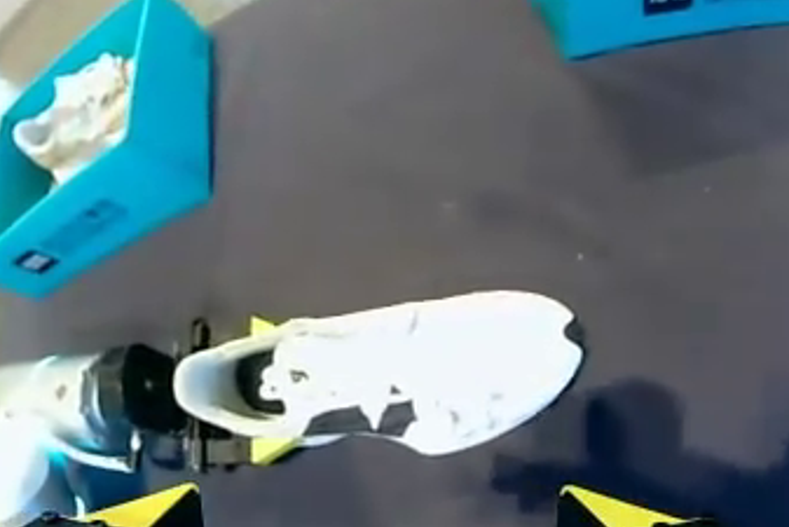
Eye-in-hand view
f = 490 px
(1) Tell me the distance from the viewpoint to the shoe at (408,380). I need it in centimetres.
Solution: 31.3 cm
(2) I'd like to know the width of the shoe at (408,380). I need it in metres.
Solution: 0.093 m
